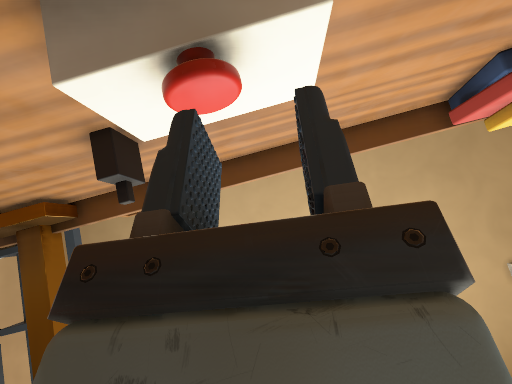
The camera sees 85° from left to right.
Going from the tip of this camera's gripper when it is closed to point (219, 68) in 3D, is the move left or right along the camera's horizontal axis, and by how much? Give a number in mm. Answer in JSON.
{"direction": "left", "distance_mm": 18}

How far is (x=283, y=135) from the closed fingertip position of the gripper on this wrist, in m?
0.444

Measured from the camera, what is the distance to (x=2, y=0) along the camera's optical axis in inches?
6.81

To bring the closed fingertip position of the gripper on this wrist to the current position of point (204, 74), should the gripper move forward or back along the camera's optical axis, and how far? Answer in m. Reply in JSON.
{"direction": "forward", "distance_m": 0.019}

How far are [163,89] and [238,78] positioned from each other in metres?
0.043

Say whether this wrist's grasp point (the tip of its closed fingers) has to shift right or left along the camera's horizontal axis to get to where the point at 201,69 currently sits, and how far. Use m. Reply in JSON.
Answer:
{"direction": "left", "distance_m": 0.027}

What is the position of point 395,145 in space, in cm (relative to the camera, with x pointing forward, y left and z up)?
(234.1, -117.5, 39.2)

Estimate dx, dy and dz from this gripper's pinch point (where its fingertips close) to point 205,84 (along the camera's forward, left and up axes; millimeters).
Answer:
(26, 27, 32)

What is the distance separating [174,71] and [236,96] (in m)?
0.042

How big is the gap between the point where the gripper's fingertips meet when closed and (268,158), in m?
0.496

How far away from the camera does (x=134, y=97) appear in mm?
195

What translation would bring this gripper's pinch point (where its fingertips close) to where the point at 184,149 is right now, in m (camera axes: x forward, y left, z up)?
(-0.026, 0.025, -0.012)

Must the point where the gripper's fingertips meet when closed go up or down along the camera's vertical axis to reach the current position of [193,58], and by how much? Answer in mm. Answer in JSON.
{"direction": "up", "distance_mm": 50}

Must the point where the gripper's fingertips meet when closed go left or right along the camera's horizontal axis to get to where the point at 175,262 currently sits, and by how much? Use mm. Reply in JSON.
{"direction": "left", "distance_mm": 18}

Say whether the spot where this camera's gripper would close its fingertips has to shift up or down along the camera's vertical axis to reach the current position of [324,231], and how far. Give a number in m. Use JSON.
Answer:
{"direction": "down", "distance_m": 0.037}

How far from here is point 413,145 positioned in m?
2.327

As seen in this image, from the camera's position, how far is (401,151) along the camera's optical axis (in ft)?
7.644

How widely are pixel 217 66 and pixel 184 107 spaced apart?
37mm

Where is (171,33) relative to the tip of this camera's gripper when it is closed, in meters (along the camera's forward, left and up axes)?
(0.032, 0.047, 0.064)

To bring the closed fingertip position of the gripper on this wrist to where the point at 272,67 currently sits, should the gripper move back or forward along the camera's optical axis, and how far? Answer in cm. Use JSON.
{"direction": "forward", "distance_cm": 7.2}
